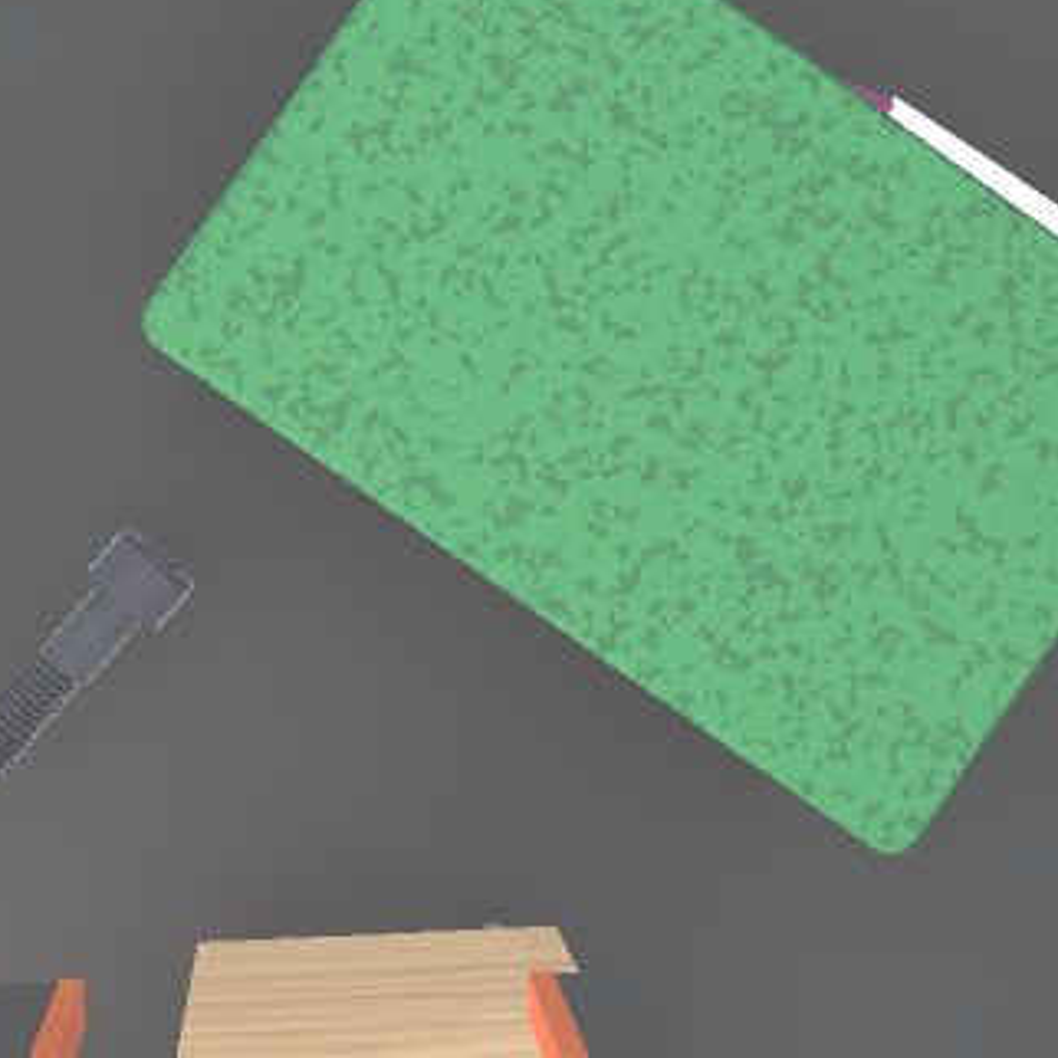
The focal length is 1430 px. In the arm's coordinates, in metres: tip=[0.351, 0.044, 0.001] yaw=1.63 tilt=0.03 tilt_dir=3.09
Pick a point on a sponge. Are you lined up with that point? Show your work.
Sponge: at (681, 346)
Spot straight below the gripper: (303, 793)
Error right in the picture ≈ 0.045 m
Error up in the picture ≈ 0.059 m
Picture right, in the arm's axes = (cos(yaw), sin(yaw)) = (cos(1.63), sin(1.63)) = (-0.059, 0.998)
Picture up, in the arm's axes = (-sin(yaw), cos(yaw)) = (-0.998, -0.059)
Move = error right × picture right + error up × picture up = 0.045 × (-0.059, 0.998) + 0.059 × (-0.998, -0.059) = (-0.062, 0.041) m
Target = tip + move = (0.351, 0.044) + (-0.062, 0.041) = (0.289, 0.085) m
Distance to move = √((-0.062)² + 0.041²) = 0.074 m
Lined up (within 0.02 m)? 0.074 ≥ 0.02, so no
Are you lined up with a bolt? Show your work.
Bolt: at (80, 648)
Spot straight below the gripper: (303, 793)
Error right in the picture ≈ -0.029 m
Error up in the picture ≈ 0.023 m
Picture right, in the arm's axes = (cos(yaw), sin(yaw)) = (cos(1.63), sin(1.63)) = (-0.059, 0.998)
Picture up, in the arm's axes = (-sin(yaw), cos(yaw)) = (-0.998, -0.059)
Move = error right × picture right + error up × picture up = -0.029 × (-0.059, 0.998) + 0.023 × (-0.998, -0.059) = (-0.021, -0.030) m
Target = tip + move = (0.351, 0.044) + (-0.021, -0.030) = (0.330, 0.014) m
Distance to move = √((-0.021)² + (-0.030)²) = 0.037 m
Lined up (within 0.02 m)? 0.037 ≥ 0.02, so no
